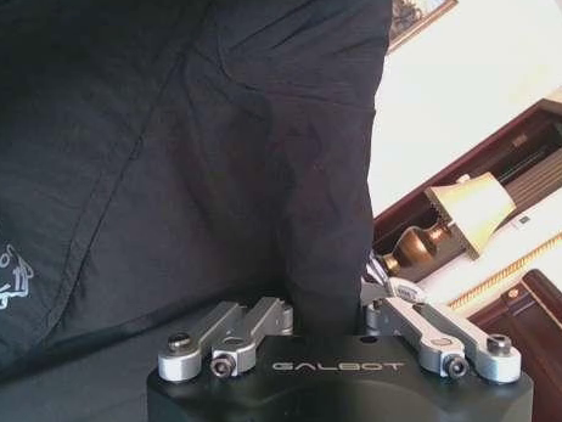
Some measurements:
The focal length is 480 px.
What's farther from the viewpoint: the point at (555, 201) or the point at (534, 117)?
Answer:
The point at (534, 117)
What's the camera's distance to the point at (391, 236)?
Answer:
12.3 feet
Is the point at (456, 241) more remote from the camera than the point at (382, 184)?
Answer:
No
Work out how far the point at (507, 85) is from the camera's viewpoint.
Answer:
11.3 feet
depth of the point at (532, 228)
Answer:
7.8 feet
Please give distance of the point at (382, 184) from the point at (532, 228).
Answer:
4.9 feet
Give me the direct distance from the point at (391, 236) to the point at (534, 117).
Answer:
4.5 feet
